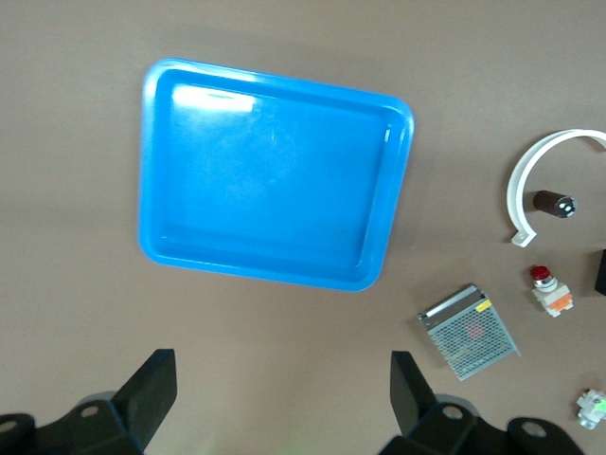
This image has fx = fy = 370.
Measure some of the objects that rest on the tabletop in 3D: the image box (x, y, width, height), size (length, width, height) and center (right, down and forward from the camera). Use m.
1. dark brown cylinder: [533, 191, 45, 27]; [0.032, 0.030, 0.047]; [0.344, -0.033, 0.498] m
2. blue plastic tray: [139, 59, 275, 232]; [0.330, 0.259, 0.035]; [-0.041, -0.058, 0.483] m
3. metal power supply: [419, 284, 100, 96]; [0.126, 0.100, 0.034]; [0.250, 0.159, 0.556] m

